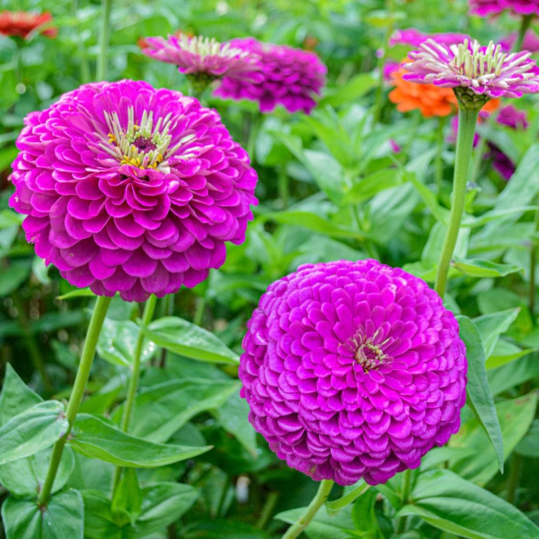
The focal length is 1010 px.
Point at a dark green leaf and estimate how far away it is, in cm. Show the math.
Pixel: (481, 387)
Edges: (463, 316), (501, 470)
Size in pixels = sqrt((501 - 463)**2 + (470 - 316)**2) = 159 px
Real size ~ 7.0 cm
Distance = focal length * real size / size in pixels = 1010 * 7.0 / 159 = 44.5 cm
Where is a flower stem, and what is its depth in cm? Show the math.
Pixel: (75, 393)
Edges: (41, 506), (104, 296)
Size in pixels = sqrt((104 - 41)**2 + (506 - 296)**2) = 219 px
Real size ~ 10.2 cm
Distance = focal length * real size / size in pixels = 1010 * 10.2 / 219 = 47.0 cm
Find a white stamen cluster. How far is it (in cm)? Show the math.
Pixel: (149, 137)
Edges: (108, 133), (193, 154)
Size in pixels = sqrt((193 - 108)**2 + (154 - 133)**2) = 88 px
Real size ~ 3.9 cm
Distance = focal length * real size / size in pixels = 1010 * 3.9 / 88 = 44.8 cm
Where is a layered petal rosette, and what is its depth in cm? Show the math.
Pixel: (131, 189)
Edges: (14, 161), (250, 217)
Size in pixels = sqrt((250 - 14)**2 + (217 - 161)**2) = 243 px
Real size ~ 10.3 cm
Distance = focal length * real size / size in pixels = 1010 * 10.3 / 243 = 42.8 cm
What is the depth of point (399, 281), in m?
0.445
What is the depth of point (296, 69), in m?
0.707
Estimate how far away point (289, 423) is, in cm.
41.9
